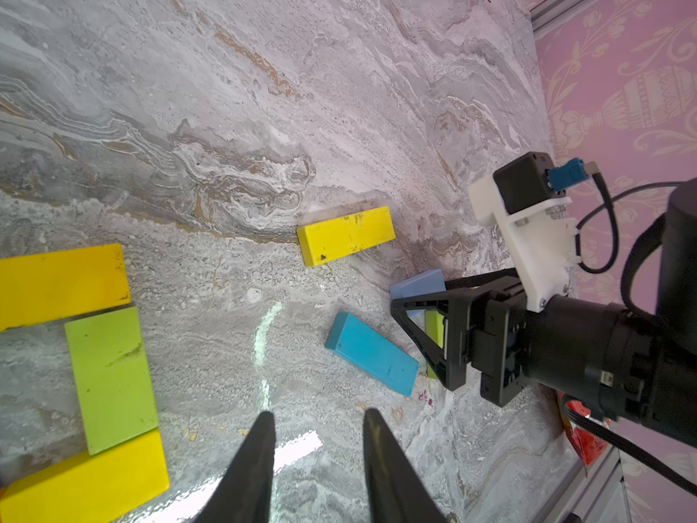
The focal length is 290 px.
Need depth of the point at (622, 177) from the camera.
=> 0.541 m
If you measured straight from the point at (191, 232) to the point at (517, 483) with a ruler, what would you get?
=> 0.444 m
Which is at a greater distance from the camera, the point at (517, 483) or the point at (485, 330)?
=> the point at (517, 483)
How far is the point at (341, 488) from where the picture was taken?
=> 0.226 m
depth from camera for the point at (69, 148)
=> 0.141 m
